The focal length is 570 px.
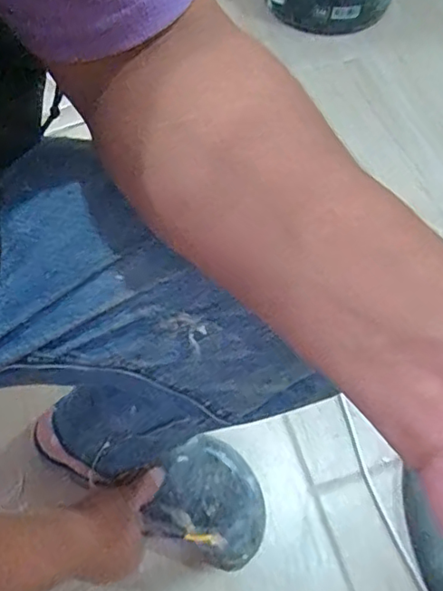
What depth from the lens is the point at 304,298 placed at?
0.204 meters

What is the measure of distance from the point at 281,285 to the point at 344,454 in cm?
55.8

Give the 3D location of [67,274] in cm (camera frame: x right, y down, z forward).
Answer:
(-9.0, -1.3, 32.8)

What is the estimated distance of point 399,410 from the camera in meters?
0.182

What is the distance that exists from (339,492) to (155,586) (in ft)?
0.747

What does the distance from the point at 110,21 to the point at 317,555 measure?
1.978 feet

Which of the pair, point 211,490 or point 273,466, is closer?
point 211,490

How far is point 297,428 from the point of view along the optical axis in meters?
0.740

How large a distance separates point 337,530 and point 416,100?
725 mm

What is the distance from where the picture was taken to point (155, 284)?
30.4 cm

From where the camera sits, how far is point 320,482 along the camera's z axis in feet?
2.329

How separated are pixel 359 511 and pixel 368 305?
57.0 centimetres

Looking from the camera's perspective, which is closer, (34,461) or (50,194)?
(50,194)

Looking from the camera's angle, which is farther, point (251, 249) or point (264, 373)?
point (264, 373)

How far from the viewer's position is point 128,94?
0.912 ft

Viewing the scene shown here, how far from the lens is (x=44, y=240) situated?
336 mm

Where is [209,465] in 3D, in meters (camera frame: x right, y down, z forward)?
(-0.014, 0.184, 0.660)

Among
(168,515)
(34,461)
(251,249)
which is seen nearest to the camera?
(251,249)

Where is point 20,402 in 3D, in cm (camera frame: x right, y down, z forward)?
(-24.8, 12.9, 71.1)

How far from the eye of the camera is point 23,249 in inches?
13.32

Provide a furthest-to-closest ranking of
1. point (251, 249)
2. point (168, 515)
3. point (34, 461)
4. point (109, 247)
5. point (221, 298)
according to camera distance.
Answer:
1. point (34, 461)
2. point (168, 515)
3. point (109, 247)
4. point (221, 298)
5. point (251, 249)

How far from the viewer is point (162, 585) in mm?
641
